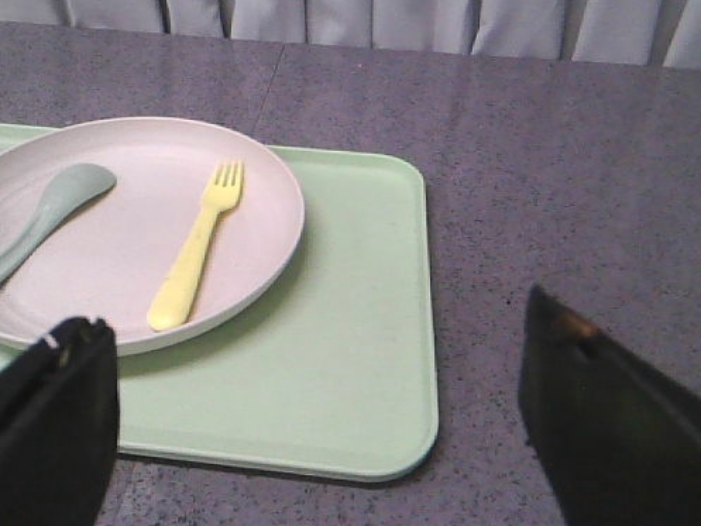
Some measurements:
[request] After a 100 millimetres push forward along its pointing axis, is the end effector still shy of the small pale-yellow plastic fork at 171,306?
(1) No
(2) Yes
[reply] 2
[request] What's the depth of the grey-green rounded plastic spoon at 76,184 in this frame?
(1) 119 millimetres
(2) 474 millimetres
(3) 60 millimetres
(4) 238 millimetres
[reply] 2
[request] For the small pale-yellow plastic fork at 171,306, what's the left/right correction for the gripper?
(1) right: 77 millimetres
(2) left: 77 millimetres
[reply] 2
[request] Work out how far left or right the grey-green rounded plastic spoon at 76,184 is from the claw.
(1) right: 157 millimetres
(2) left: 157 millimetres
[reply] 2
